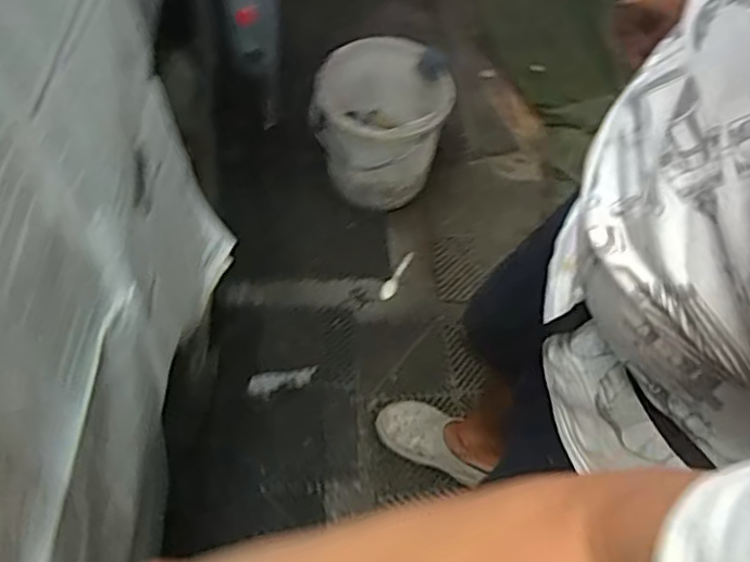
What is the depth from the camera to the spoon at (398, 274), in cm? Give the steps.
Edges: (415, 254), (380, 300)
Real span across the line of sight ≈ 14.0 cm
Span in the image = sqrt((415 - 380)^2 + (300 - 254)^2) = 58 px
Focal length ≈ 690 px
Distance = focal length * real span / span in the image = 690 * 14.0 / 58 = 166.6 cm
